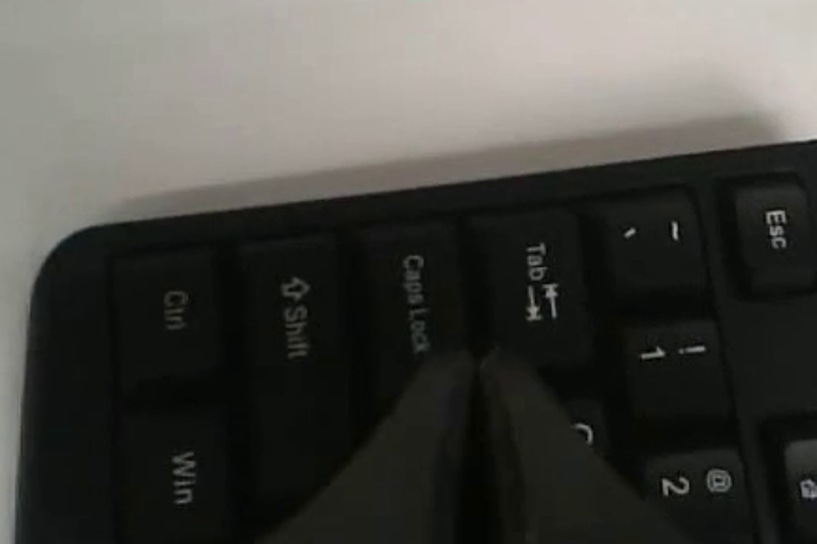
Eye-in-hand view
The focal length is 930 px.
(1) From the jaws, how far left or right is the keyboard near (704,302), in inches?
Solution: 1.4 inches to the right
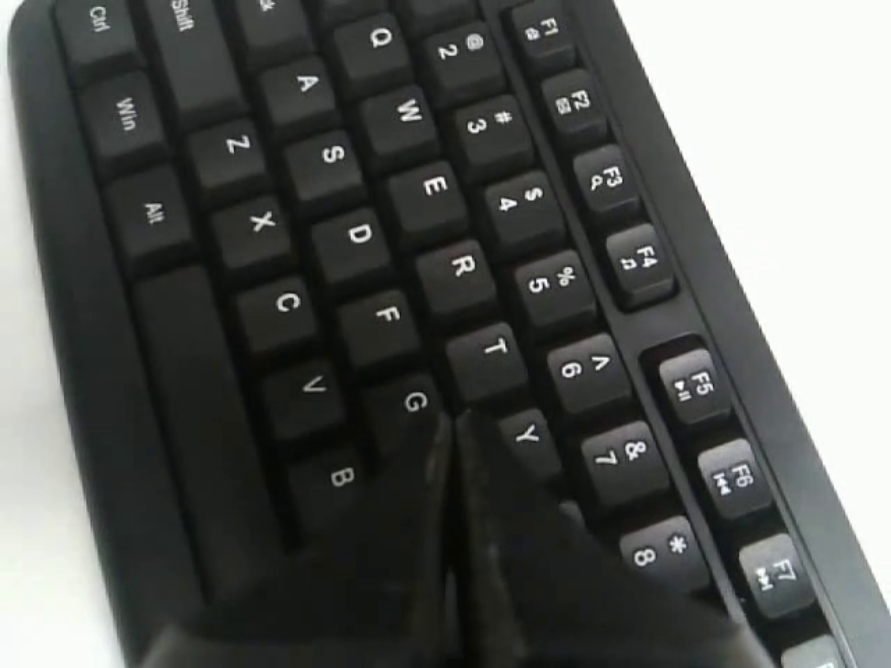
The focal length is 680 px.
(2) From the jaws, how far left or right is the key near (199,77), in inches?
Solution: 2.2 inches to the left
